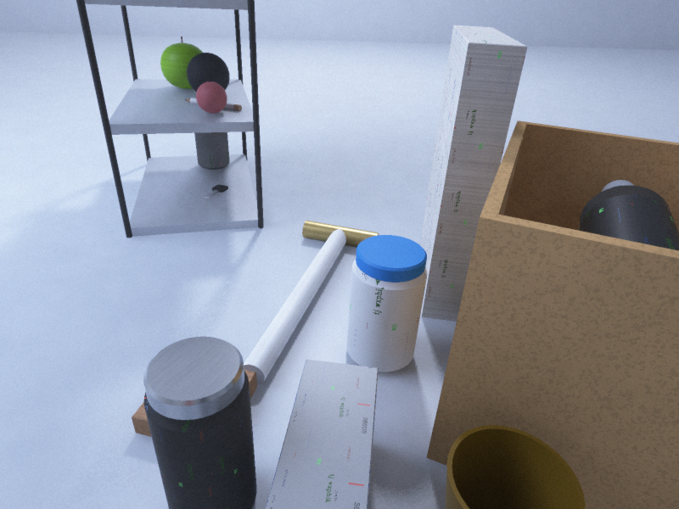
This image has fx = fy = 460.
What is the depth value of the box at pixel (466, 157)?
A. 44.3 centimeters
B. 82.3 centimeters
C. 152.9 centimeters
-> A
Is it the ball at pixel (207, 70) or the jar at pixel (385, 301) that's farther from the camera?
A. the ball
B. the jar
-> A
Pixel (276, 210) or pixel (66, 53), which one's closer?
A. pixel (276, 210)
B. pixel (66, 53)
-> A
pixel (522, 401) or pixel (663, 101) nearer to camera
A. pixel (663, 101)
B. pixel (522, 401)
-> B
Camera-wise, pixel (304, 283) or pixel (118, 53), which is closer?
A. pixel (118, 53)
B. pixel (304, 283)
-> B
distance camera pixel (637, 455)
A. 81.5 centimeters
B. 49.5 centimeters
C. 30.0 centimeters
-> C
